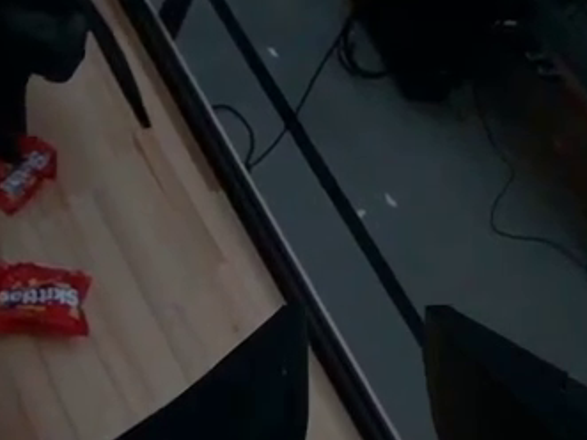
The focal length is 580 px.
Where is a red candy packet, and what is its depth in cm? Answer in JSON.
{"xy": [31, 304], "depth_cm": 42.7}
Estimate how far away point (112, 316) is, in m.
0.472
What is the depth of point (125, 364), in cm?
45.8
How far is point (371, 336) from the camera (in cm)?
175.8
